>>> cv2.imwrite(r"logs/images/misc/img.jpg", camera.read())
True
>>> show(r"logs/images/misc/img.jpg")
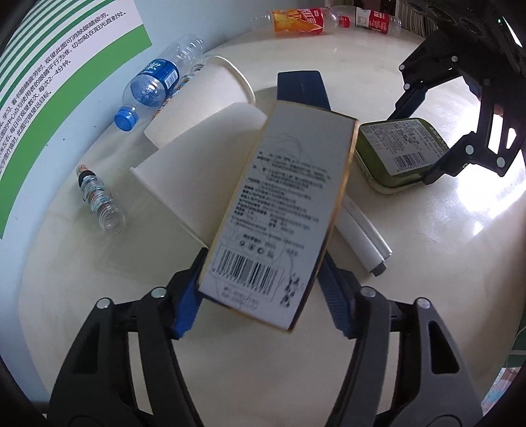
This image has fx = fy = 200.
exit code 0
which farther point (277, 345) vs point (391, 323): point (277, 345)
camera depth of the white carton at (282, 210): 8 cm
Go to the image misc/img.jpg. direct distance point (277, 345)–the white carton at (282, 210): 8 cm
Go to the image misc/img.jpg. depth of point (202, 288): 8 cm
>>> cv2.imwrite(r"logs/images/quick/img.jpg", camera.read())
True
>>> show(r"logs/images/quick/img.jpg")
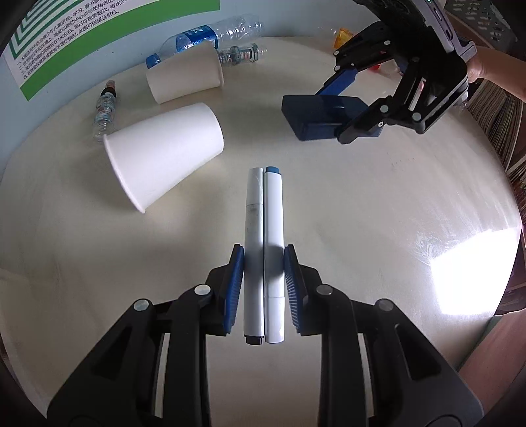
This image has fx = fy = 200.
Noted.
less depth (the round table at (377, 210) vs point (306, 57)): the round table at (377, 210)
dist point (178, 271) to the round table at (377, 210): 18 cm
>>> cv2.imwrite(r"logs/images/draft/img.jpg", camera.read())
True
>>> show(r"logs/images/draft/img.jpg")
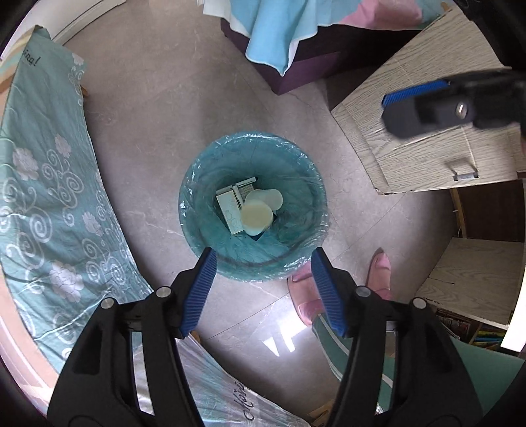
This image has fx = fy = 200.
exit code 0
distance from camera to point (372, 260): 63 cm
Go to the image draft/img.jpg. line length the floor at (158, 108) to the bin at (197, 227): 45 cm
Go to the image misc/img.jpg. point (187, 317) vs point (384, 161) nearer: point (187, 317)
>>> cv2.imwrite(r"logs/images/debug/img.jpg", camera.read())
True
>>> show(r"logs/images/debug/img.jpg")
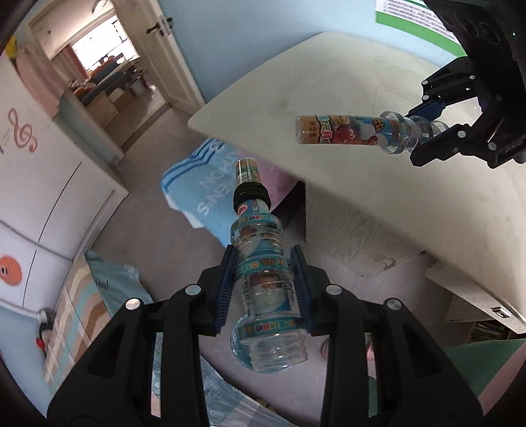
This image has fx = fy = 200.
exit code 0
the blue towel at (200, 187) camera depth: 64 cm
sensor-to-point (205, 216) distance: 59 cm
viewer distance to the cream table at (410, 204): 20 cm
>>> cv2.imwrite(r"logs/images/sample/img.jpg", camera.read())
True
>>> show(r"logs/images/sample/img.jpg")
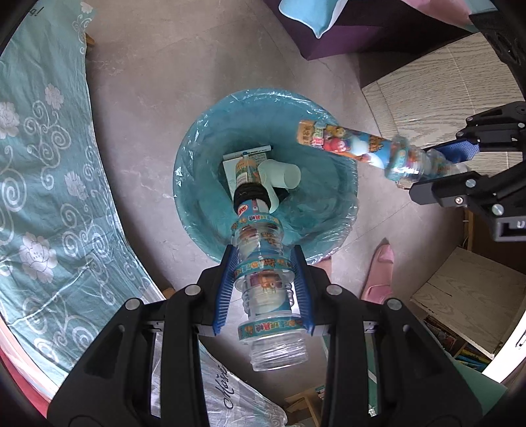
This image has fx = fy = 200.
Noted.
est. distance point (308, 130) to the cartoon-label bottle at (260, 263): 9 cm
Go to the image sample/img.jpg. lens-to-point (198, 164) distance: 26 cm
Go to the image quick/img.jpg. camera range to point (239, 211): 16 cm
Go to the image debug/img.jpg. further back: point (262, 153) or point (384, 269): point (384, 269)
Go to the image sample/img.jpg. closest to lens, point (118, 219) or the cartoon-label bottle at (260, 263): the cartoon-label bottle at (260, 263)
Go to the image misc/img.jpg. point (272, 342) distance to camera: 10 cm
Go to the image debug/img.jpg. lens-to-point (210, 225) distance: 59 cm
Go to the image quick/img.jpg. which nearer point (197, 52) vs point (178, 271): point (178, 271)
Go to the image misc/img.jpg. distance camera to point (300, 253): 8 cm
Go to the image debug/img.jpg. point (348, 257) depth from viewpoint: 67 cm
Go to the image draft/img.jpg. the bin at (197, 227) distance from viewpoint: 33 cm
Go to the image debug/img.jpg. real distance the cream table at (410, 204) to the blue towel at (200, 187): 59 cm
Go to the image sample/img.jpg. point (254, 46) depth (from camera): 43 cm
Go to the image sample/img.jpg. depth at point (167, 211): 47 cm
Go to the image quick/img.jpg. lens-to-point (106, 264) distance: 13 cm
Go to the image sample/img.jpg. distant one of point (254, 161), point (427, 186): point (254, 161)
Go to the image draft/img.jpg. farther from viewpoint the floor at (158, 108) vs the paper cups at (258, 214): the floor
